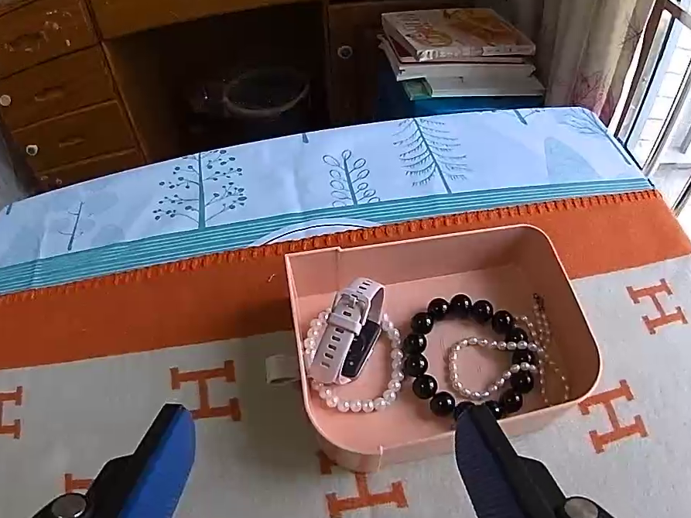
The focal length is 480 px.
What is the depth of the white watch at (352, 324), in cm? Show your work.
Actual size ≈ 6.3 cm
Endpoints: (331, 383), (369, 280)
Size in the image = sqrt((369 - 331)^2 + (383 - 280)^2) = 110 px
Depth = focal length * actual size / size in the image = 480 * 6.3 / 110 = 27.5 cm
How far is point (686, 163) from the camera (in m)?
1.054
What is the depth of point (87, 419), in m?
0.296
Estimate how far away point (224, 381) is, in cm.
30.7
